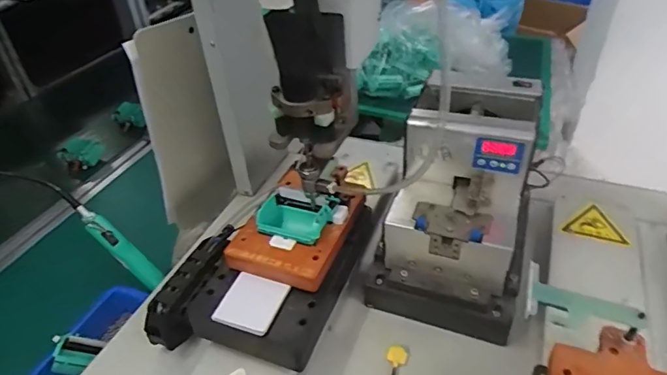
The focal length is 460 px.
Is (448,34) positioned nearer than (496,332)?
No

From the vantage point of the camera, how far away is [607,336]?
0.366 meters

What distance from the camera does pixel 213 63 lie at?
0.574 metres

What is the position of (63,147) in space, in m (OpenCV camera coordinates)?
(-0.569, -0.085, 0.970)

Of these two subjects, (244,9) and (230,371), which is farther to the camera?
(244,9)

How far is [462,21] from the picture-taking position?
110.7 cm

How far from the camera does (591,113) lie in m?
1.122

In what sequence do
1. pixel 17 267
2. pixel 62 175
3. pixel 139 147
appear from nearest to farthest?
pixel 17 267
pixel 62 175
pixel 139 147

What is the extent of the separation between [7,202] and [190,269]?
0.733 m

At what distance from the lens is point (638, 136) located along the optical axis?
42.56 inches

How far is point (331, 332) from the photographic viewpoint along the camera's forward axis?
473mm

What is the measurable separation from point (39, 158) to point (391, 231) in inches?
33.64

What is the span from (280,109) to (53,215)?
0.607 metres

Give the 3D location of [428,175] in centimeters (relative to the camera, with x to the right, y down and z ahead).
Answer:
(9.9, -1.3, 48.2)

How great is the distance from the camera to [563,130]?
3.986 feet

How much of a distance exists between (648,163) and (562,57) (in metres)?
0.432

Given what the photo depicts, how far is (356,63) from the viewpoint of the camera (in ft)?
1.315

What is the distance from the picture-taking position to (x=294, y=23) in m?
0.353

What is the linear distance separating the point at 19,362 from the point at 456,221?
0.599 meters

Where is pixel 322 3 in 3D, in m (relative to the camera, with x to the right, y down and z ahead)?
(-0.008, -0.142, 0.355)

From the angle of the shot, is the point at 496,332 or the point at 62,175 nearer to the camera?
the point at 496,332

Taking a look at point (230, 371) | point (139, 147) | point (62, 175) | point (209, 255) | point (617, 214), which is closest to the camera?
point (230, 371)

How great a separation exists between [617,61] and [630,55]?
1.12 inches
